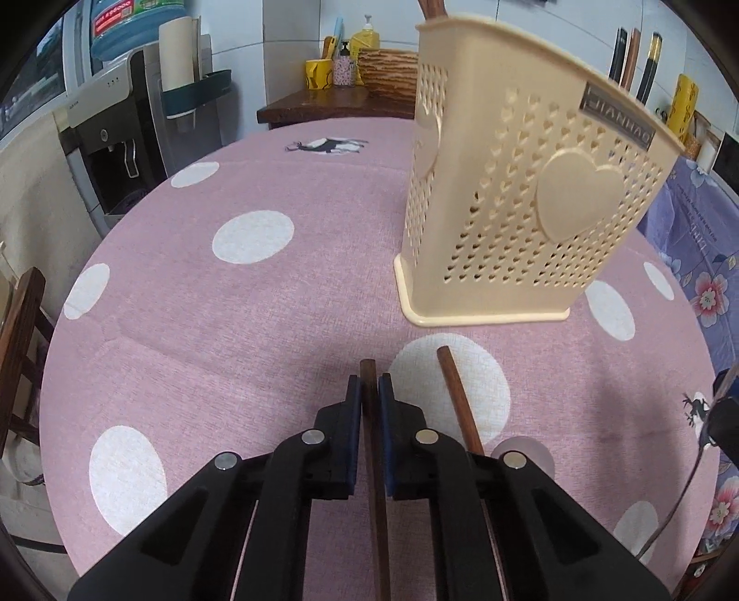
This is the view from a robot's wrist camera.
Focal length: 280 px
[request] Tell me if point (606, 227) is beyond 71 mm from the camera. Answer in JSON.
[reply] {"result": true}
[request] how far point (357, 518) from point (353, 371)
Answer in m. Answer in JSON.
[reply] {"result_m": 0.076}
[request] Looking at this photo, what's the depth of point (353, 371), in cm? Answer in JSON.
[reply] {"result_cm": 14.7}
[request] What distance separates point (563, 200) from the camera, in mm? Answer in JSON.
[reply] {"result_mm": 94}
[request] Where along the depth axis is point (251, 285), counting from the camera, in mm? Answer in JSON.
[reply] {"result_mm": 179}
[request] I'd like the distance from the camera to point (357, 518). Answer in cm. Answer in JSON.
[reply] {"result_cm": 10.2}
